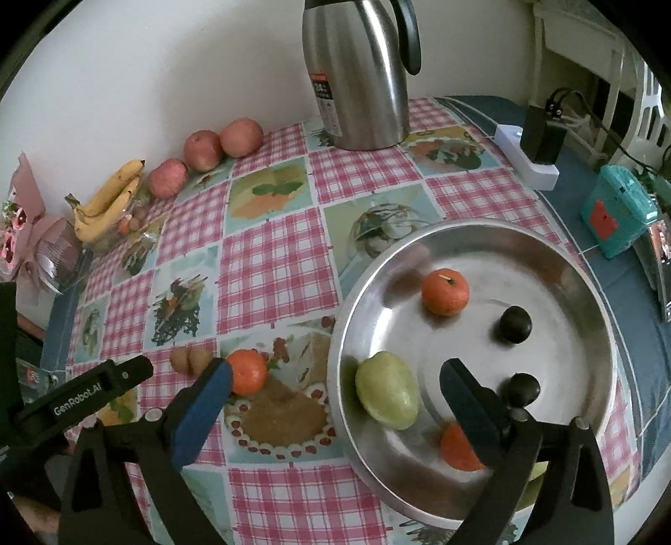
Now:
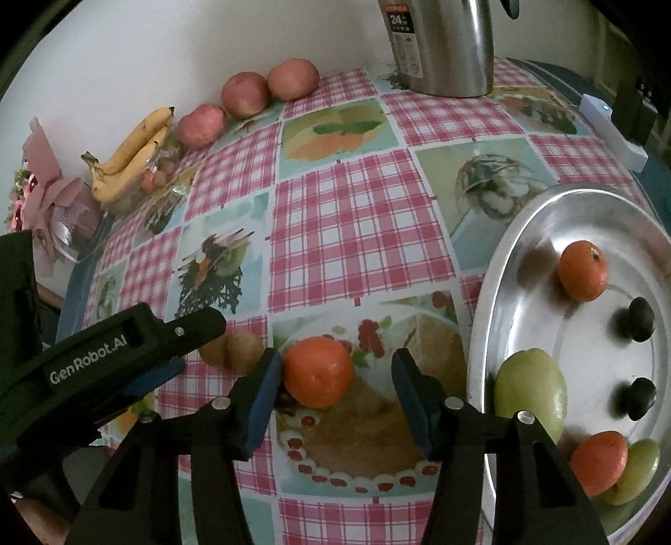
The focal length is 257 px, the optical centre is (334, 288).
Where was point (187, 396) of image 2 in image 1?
[161, 398]
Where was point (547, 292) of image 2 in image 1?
[415, 310]
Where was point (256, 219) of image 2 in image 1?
[209, 267]
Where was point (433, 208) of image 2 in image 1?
[329, 255]
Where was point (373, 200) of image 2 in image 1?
[287, 251]
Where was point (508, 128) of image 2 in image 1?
[407, 176]
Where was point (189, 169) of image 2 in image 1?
[158, 218]
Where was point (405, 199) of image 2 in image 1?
[310, 249]
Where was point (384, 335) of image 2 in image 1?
[289, 347]
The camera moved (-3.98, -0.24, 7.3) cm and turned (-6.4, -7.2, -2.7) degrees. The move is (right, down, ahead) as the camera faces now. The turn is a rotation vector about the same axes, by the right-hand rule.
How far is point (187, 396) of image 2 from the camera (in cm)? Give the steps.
Same point in image 1: (161, 398)
Lens distortion: too large to triangulate
Estimated depth ≈ 16.4 cm
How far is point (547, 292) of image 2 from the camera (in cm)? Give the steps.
Same point in image 1: (415, 310)
Lens distortion: too large to triangulate
Estimated depth ≈ 11.4 cm
